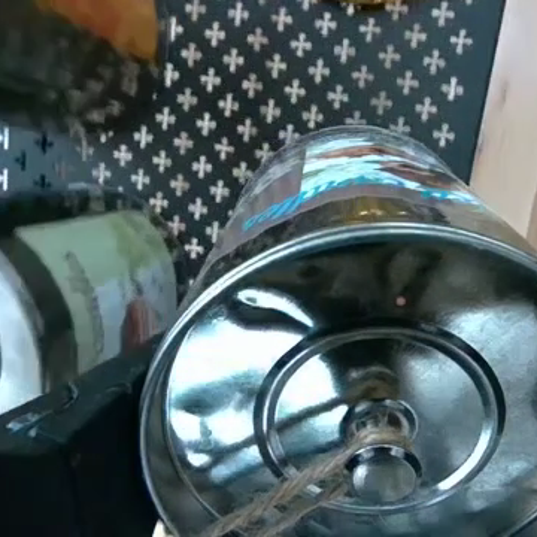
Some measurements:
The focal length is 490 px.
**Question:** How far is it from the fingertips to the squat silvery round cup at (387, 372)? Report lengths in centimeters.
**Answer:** roughly 3.7 cm

